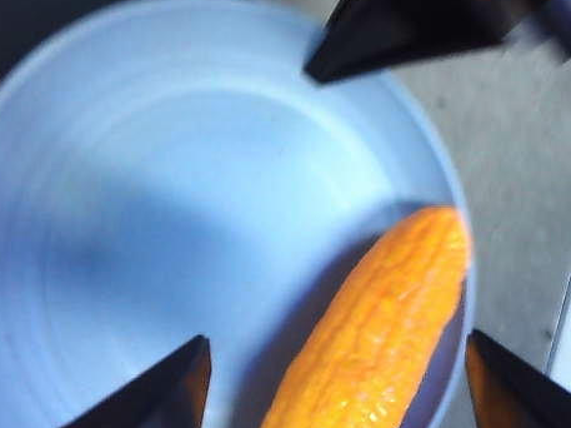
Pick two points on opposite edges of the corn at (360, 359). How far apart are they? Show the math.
Actual span ≈ 4.8 cm
Edge pixels: (310, 335), (418, 387)
Span in pixels = √((418 - 310)² + (387 - 335)²) = 120 px
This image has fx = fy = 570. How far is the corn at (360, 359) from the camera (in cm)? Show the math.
Distance from the camera = focal length × actual span / span in pixels = 570 × 4.8 / 120 = 22.8 cm
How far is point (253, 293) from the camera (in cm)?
25.5
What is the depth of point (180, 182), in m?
0.248
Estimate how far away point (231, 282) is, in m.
0.251
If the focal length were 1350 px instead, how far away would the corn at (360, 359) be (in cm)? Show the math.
Distance from the camera = focal length × actual span / span in pixels = 1350 × 4.8 / 120 = 54.0 cm
